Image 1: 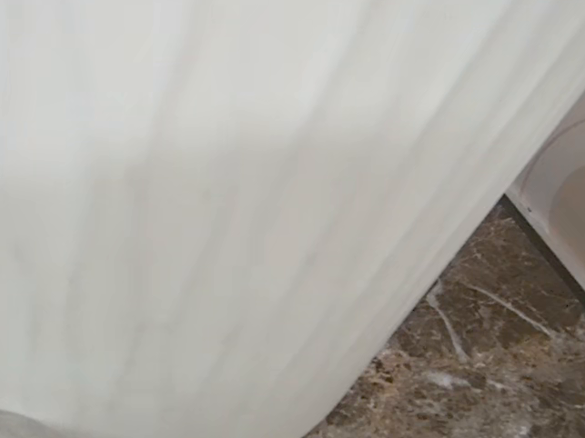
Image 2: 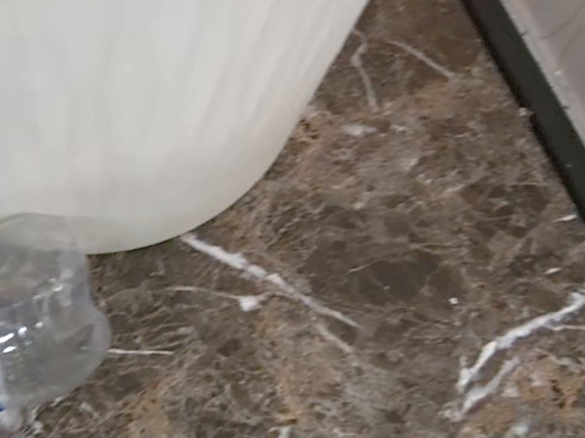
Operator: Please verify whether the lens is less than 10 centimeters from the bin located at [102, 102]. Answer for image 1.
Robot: Yes
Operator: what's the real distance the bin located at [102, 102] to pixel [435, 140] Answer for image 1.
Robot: 5.2 centimeters
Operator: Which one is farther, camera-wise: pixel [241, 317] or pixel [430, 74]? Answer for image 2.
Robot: Pixel [430, 74]
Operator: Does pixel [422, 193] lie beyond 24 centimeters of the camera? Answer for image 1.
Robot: No
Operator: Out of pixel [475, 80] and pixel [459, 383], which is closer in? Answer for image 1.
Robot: Pixel [475, 80]
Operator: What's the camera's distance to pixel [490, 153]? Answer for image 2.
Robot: 33.3 centimeters
